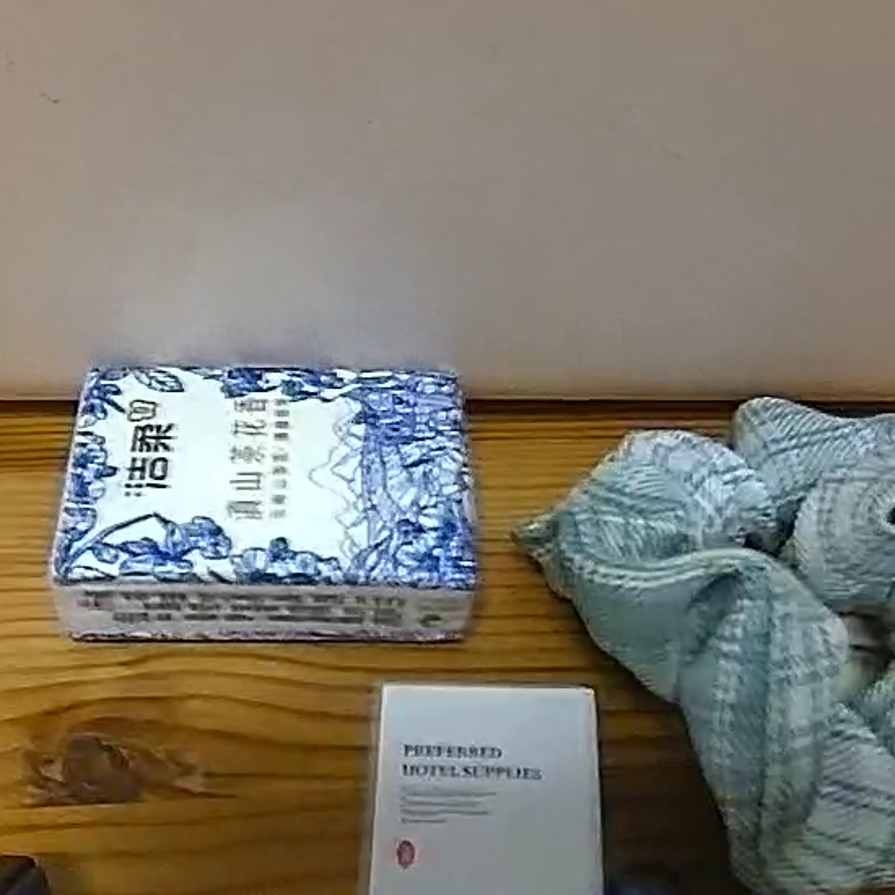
Suppose I mirror this picture across its horizontal axis. Would the pale green checked fabric scrunchie then appear on the right or left?
Answer: right
If this photo were flipped left-to-right, would the pale green checked fabric scrunchie be to the right or left of the blue-and-white patterned tissue pack?
Answer: left
Would the large beige plastic tub at (461, 70) overhang the gripper more than the blue-and-white patterned tissue pack does?
Answer: yes
In a smallest-to-largest lineup, would putting the blue-and-white patterned tissue pack before the large beige plastic tub at (461, 70) be a mistake?
Answer: no
A horizontal line sweeps down the photo from the top edge. Which of the pale green checked fabric scrunchie or the blue-and-white patterned tissue pack does it touch first?
Answer: the blue-and-white patterned tissue pack
Suppose the left side of the image were blacked out. Would the blue-and-white patterned tissue pack be hidden?
Answer: yes
